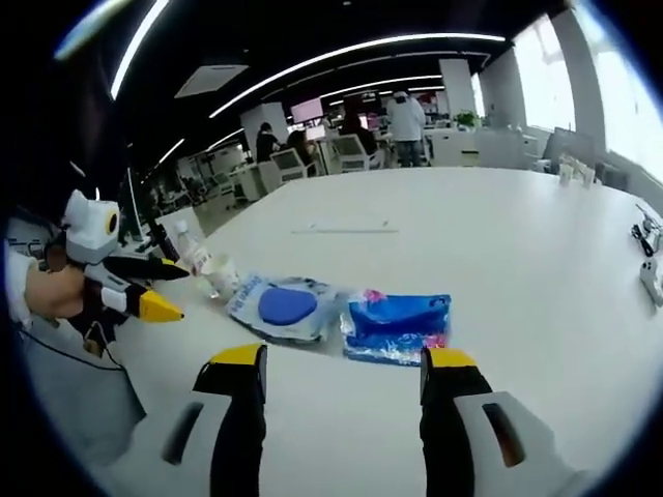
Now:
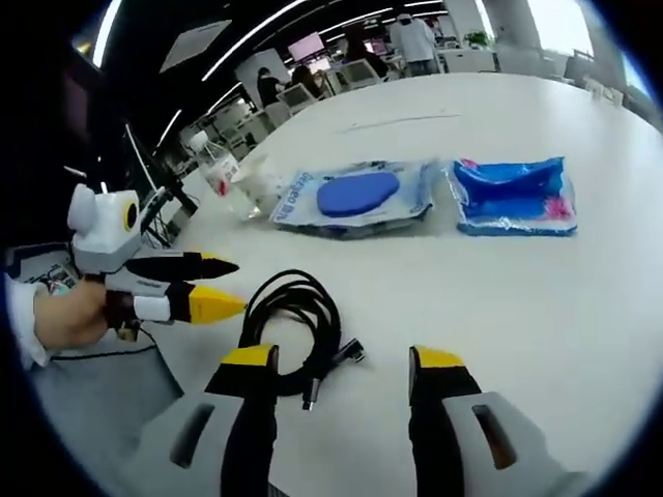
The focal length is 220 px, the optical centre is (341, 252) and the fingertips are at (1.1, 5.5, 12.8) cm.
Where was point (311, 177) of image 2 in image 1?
[260, 281]
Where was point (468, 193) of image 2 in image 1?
[356, 327]
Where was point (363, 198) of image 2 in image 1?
[288, 312]
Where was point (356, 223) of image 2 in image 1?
[276, 334]
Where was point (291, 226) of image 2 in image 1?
[238, 320]
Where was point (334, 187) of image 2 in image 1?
[272, 296]
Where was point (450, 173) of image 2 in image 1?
[347, 309]
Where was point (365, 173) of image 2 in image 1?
[296, 289]
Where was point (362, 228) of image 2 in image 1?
[279, 338]
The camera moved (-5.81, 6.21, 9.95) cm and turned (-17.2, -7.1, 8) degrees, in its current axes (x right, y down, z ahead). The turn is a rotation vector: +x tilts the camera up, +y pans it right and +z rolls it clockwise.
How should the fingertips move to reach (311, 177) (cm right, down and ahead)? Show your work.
Same point in image 1: (260, 281)
Lens distortion: too large to triangulate
Depth by eye ≈ 31.4 cm
Right of the camera ≈ -4.5 cm
Down from the camera ≈ -11.3 cm
From the fingertips = (right, down, depth) − fingertips = (-4.5, -11.3, 31.4) − (1.1, 5.5, 12.8) = (-5.6, -16.8, 18.6) cm
Between the fingers? no
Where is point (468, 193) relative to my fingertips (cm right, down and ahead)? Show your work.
Same point in image 1: (356, 327)
Lens distortion: too large to triangulate
Depth by eye ≈ 17.6 cm
Right of the camera ≈ 12.0 cm
Down from the camera ≈ -5.6 cm
From the fingertips = (right, down, depth) − fingertips = (12.0, -5.6, 17.6) − (1.1, 5.5, 12.8) = (10.9, -11.1, 4.8) cm
Between the fingers? no
